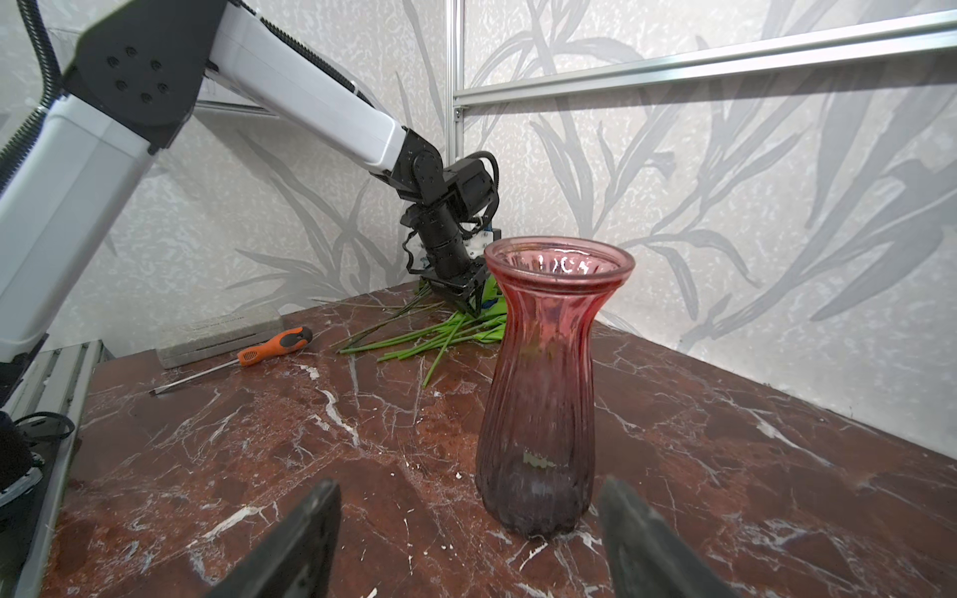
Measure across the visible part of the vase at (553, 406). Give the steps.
Physical span ~ 22.4 cm
Edges: (548, 536), (560, 238)
Span in pixels = sqrt((560 - 548)**2 + (536 - 238)**2) = 298 px
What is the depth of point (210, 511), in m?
0.295
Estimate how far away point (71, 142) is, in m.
0.239
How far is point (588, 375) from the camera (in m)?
0.247
